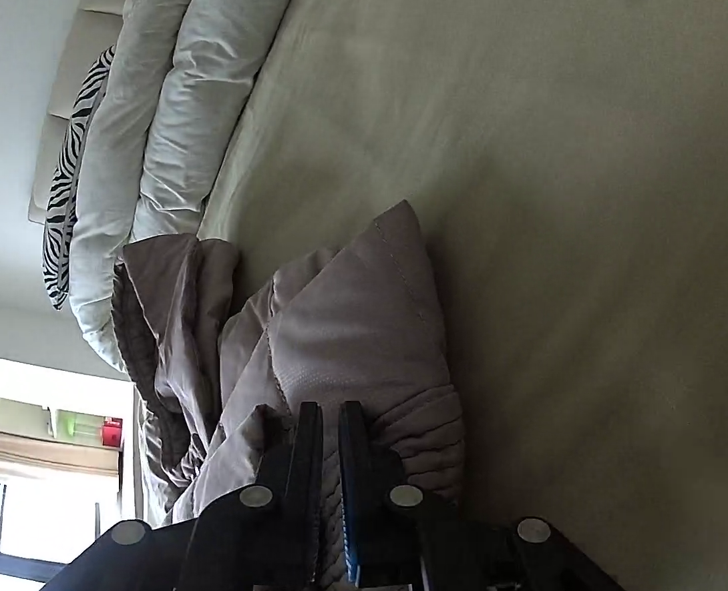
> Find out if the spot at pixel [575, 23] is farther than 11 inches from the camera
nope
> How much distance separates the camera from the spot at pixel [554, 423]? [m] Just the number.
0.100
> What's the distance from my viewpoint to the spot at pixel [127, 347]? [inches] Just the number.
15.9
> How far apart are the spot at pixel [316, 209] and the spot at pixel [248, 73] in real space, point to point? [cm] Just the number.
42.6
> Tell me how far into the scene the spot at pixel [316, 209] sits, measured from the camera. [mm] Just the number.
263
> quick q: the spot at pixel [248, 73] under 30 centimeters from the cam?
nope
